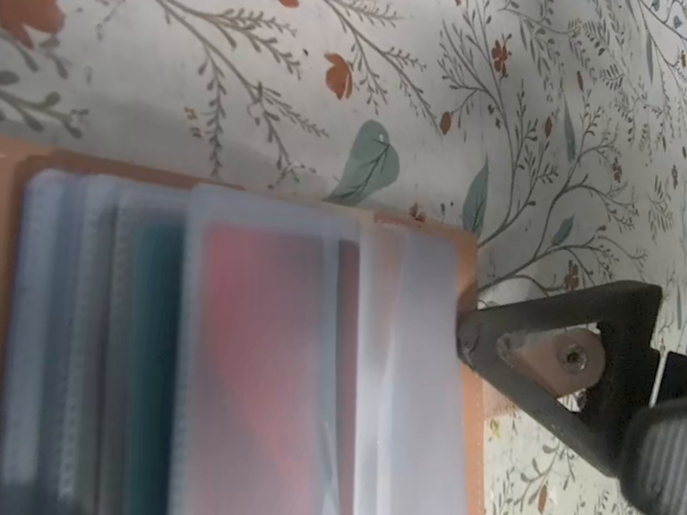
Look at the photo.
Checking: how far is the teal card @ column 153, row 433 from my camera right now?
1. 0.108 m 2. 0.207 m
Answer:
1
From the camera's point of view, is the red card @ column 258, row 415 or the top sleeve @ column 408, row 415 farther away?
1. the red card 2. the top sleeve
Answer:
2
Given the surface at column 654, row 415 and the surface at column 332, row 160, return the one closer to the camera.
1. the surface at column 654, row 415 2. the surface at column 332, row 160
Answer:
1
How far into the scene is the surface at column 364, row 459, counting from the camera?
1. 0.343 m 2. 0.226 m 3. 0.521 m 4. 0.149 m
Answer:
4
The surface at column 111, row 416 vs the surface at column 308, row 131: is the first one farther from the camera?
1. No 2. Yes
Answer:
1
the camera and the surface at column 75, row 138 less than 0.2 m apart?
1. No 2. Yes
Answer:
2
